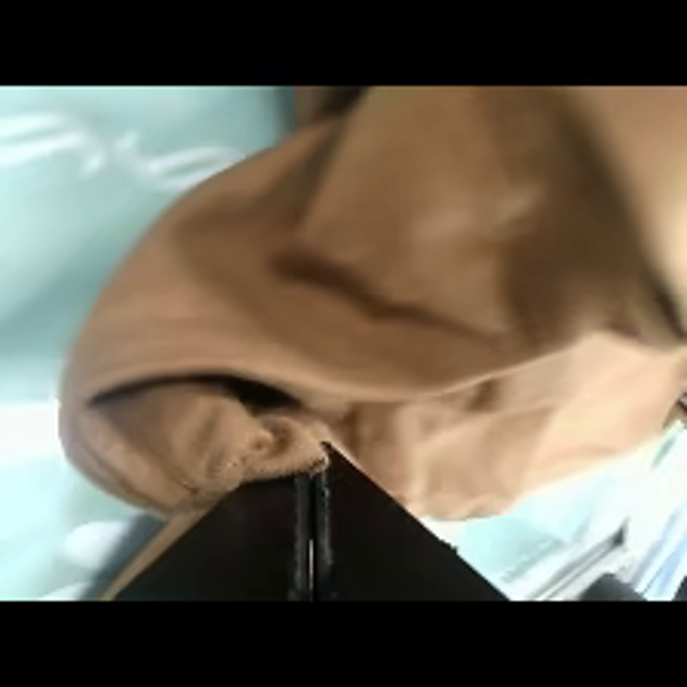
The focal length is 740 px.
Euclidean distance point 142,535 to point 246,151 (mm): 103
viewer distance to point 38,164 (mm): 128
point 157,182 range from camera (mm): 147
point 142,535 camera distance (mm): 195
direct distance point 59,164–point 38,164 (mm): 4
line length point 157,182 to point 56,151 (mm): 23
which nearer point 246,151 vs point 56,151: point 56,151
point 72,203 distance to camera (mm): 136
